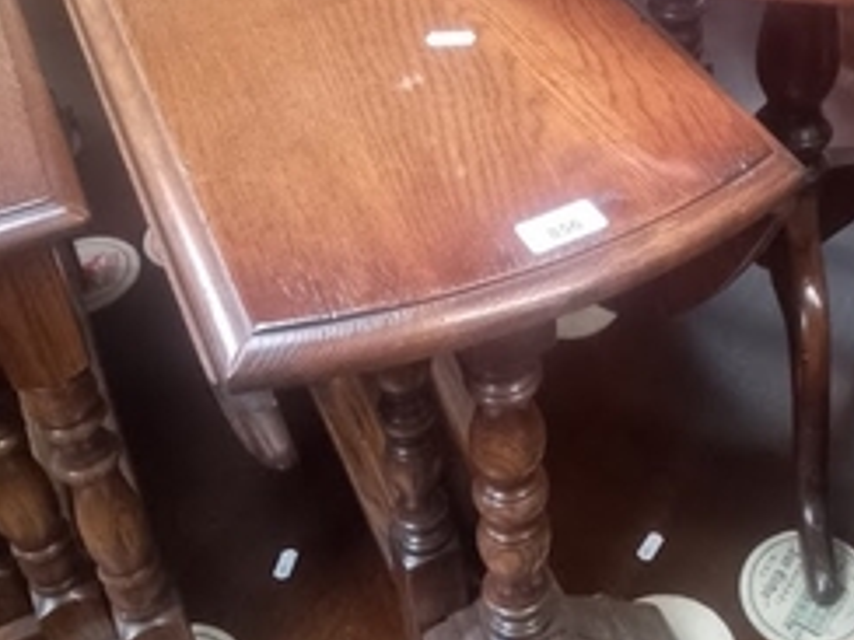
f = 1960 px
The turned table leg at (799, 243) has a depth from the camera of 1378 mm.
